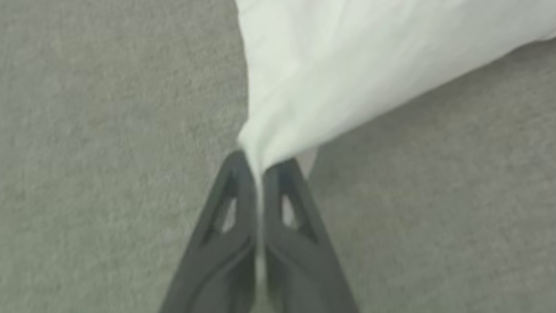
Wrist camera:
Hey, which is nearer the camera, point (519,248) or point (78,222)?
point (519,248)

Checking: how far is point (27,193) from my camera right now (m)?
0.169

Estimate how far from the lens point (168,146) is. (in m)
0.168

Find the depth of point (11,55). (in m)
0.207

camera to point (12,6) longer than camera to point (534,53)? (Y/N)
Y

What's the length of the vector from point (534,53) to point (519,248) (m)?
0.067

